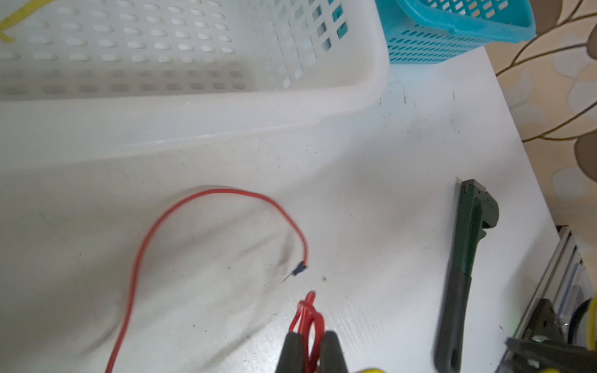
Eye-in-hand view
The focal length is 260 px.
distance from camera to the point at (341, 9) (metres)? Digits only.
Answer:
0.161
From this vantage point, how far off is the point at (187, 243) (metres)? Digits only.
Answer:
0.176
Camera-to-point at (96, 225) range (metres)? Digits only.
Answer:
0.157
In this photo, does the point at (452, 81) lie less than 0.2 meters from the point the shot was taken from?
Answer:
No.
